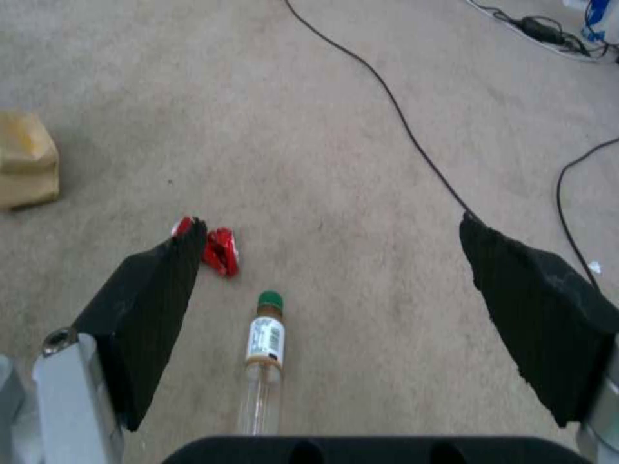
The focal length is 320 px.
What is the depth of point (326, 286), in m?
0.552
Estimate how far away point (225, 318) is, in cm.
49.7
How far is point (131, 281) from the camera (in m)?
0.085
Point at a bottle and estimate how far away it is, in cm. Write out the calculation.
Pixel: (258, 414)
Opposite edges: (245, 361), (282, 365)
Size in pixels = √((282 − 245)² + (365 − 361)²) = 37 px
Physical size ≈ 5.1 cm
Depth = focal length × physical size ÷ size in pixels = 320 × 5.1 ÷ 37 = 44.1 cm
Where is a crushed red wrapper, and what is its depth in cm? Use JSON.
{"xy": [220, 253], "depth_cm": 52.0}
